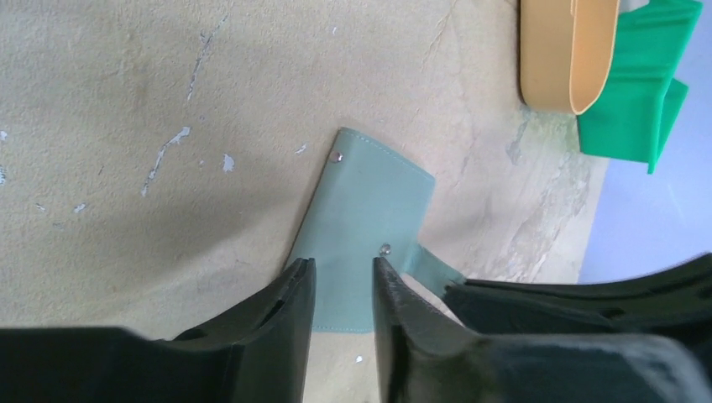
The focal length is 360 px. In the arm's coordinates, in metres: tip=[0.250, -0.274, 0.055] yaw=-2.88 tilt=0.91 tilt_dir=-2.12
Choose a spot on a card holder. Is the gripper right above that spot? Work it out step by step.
Card holder: pixel (369, 201)
Where the gripper would land: (283, 238)
Gap right in the picture ≈ 0.055 m
Gap up in the picture ≈ 0.010 m
Picture right, in the arm's axes = (cos(yaw), sin(yaw)) = (cos(-2.88), sin(-2.88)) = (-0.966, -0.259)
Picture up, in the arm's axes = (-sin(yaw), cos(yaw)) = (0.259, -0.966)
Move = gap right × picture right + gap up × picture up = 0.055 × (-0.966, -0.259) + 0.010 × (0.259, -0.966) = (-0.051, -0.024) m
Target = tip + move = (0.250, -0.274) + (-0.051, -0.024) = (0.199, -0.298) m
Length of the move = √((-0.051)² + (-0.024)²) = 0.056 m
Lined up (within 0.02 m)? 0.056 ≥ 0.02, so no
